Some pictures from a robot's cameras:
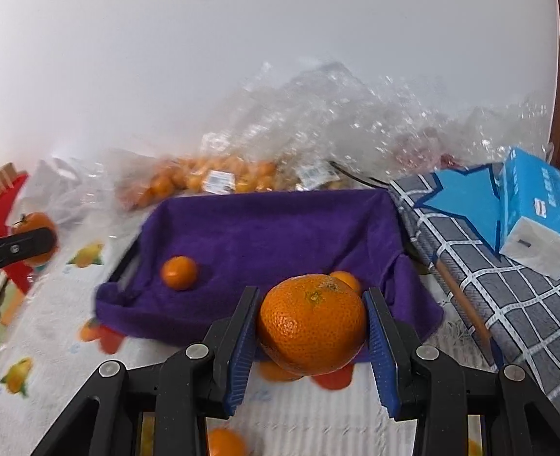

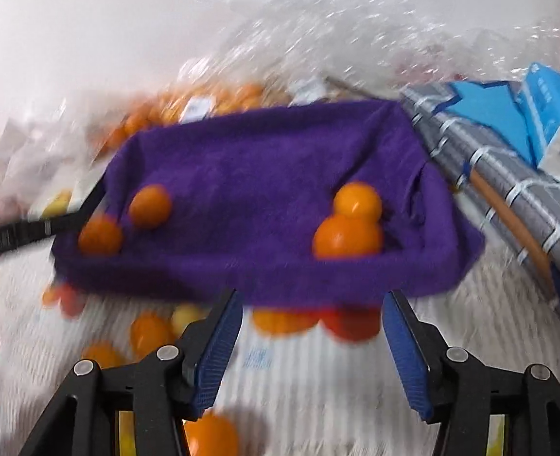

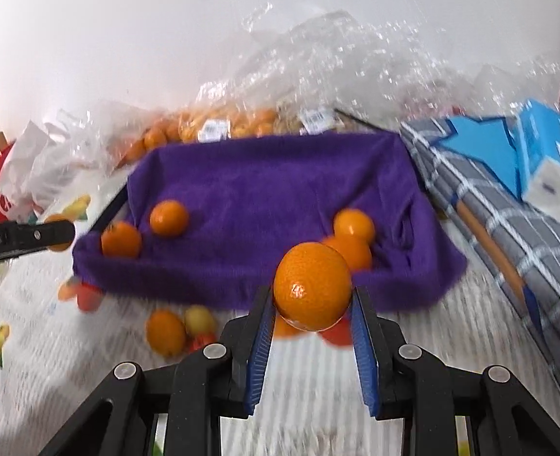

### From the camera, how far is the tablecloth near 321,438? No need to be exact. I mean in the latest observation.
15 centimetres

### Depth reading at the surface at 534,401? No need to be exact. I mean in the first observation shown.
4 centimetres

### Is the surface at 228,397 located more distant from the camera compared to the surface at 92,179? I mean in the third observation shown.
No

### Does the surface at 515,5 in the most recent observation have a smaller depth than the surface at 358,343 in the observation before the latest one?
No

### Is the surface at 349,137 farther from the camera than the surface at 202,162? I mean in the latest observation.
No

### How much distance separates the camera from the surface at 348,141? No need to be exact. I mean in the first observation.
44 centimetres

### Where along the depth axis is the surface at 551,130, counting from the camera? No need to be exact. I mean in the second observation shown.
16 centimetres

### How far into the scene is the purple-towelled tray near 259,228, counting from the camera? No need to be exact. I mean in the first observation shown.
39 centimetres

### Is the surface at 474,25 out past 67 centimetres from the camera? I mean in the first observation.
No

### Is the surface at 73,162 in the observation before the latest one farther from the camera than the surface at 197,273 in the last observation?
Yes

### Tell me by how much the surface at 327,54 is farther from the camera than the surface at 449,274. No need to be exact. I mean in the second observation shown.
19 centimetres

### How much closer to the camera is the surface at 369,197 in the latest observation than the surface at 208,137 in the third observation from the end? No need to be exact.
24 centimetres

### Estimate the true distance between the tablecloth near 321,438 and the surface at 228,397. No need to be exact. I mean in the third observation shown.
12 centimetres

